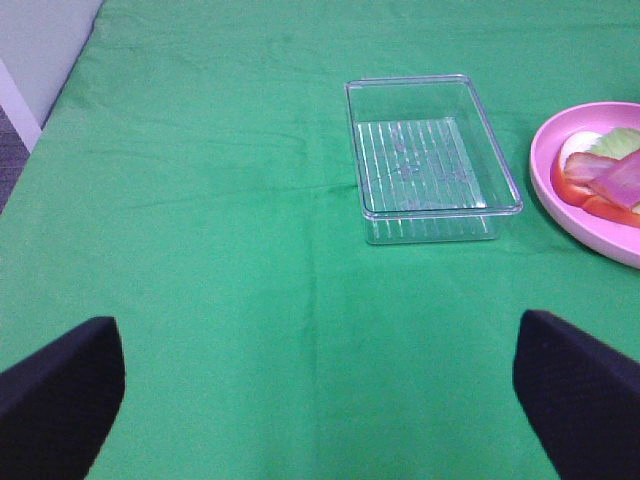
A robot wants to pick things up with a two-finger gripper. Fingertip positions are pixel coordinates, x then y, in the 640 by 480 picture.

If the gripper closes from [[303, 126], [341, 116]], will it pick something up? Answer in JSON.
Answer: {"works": false, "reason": "finger_hits_object"}

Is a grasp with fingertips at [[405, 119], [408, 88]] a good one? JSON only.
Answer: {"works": true}

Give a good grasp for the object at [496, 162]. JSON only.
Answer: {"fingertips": [[452, 140], [498, 134]]}

